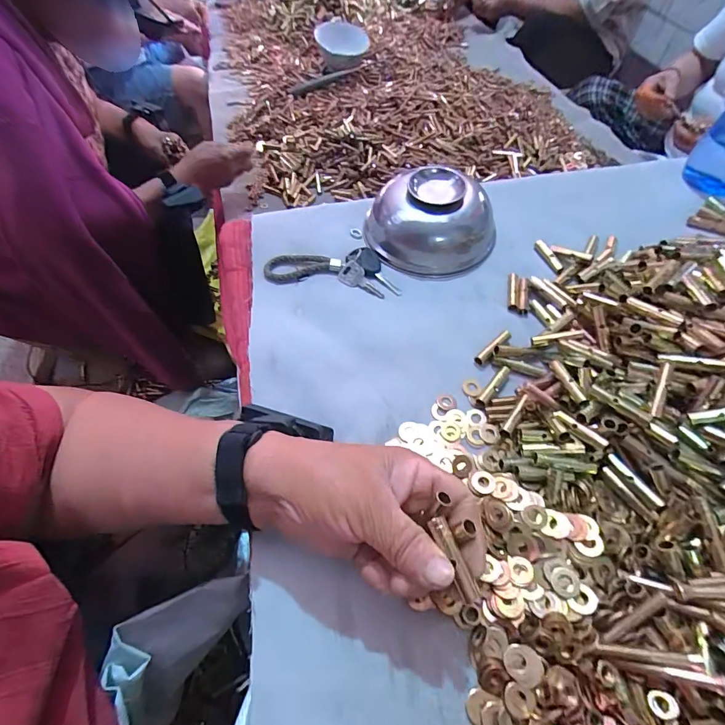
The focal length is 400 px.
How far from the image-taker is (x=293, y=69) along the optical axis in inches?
42.02

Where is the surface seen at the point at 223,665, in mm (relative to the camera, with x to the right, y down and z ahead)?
(-180, 392, 517)

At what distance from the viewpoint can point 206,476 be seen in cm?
25.2

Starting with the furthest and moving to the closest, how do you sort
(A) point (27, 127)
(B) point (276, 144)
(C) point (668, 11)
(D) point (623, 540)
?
(C) point (668, 11), (B) point (276, 144), (A) point (27, 127), (D) point (623, 540)

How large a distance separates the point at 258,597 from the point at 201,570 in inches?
5.54

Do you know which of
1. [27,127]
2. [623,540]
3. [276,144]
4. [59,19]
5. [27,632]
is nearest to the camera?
[27,632]

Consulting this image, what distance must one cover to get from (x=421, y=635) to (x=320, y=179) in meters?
0.813

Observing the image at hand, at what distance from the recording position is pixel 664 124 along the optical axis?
107.0 centimetres

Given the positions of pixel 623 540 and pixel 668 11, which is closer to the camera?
pixel 623 540

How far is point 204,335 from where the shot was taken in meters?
1.002

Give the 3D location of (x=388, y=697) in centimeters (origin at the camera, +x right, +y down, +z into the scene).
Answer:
(1.5, 19.5, 23.2)

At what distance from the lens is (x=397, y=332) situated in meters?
0.380

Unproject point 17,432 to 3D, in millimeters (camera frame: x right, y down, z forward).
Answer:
(-221, 45, 256)

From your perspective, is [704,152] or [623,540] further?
[704,152]

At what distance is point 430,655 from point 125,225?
0.721m

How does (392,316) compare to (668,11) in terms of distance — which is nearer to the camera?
(392,316)

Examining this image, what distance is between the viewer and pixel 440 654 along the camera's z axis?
0.246 meters

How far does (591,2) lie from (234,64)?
3.965 feet

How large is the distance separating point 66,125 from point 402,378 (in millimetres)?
670

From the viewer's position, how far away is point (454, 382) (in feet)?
1.148

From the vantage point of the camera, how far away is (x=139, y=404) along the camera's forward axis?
0.315 metres

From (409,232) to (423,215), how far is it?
0.022 meters

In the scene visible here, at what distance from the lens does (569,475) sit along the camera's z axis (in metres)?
0.292
